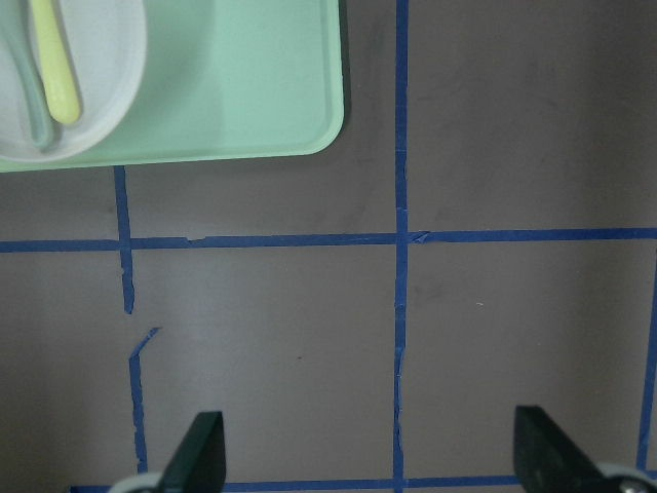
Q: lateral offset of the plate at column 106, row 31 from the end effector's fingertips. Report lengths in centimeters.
left 19.7 cm
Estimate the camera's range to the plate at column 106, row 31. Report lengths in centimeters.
~38.7 cm
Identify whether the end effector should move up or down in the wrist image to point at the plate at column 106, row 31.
up
